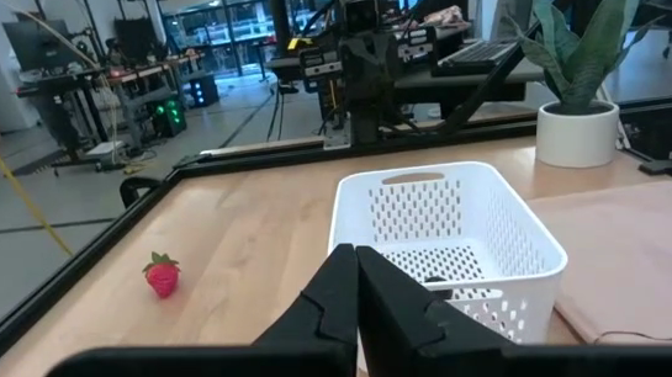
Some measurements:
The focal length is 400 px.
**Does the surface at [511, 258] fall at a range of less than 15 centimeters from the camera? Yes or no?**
no

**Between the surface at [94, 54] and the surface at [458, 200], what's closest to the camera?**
The surface at [458, 200] is nearer the lens.

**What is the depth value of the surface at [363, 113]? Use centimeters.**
71.2 centimeters or so.

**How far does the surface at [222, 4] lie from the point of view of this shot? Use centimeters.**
I'd say 406.9 centimeters.

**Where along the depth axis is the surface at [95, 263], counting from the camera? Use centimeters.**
That's 47.9 centimeters.

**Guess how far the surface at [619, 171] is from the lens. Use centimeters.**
Its depth is about 51.2 centimeters.

